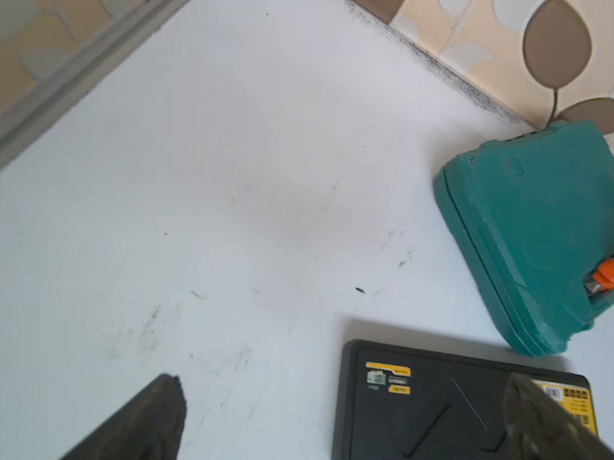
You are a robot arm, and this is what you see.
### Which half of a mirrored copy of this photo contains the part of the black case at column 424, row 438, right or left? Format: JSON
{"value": "left"}

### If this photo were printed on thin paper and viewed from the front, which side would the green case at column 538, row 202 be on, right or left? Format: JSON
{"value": "right"}

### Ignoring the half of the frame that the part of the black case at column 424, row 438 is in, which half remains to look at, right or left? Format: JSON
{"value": "left"}

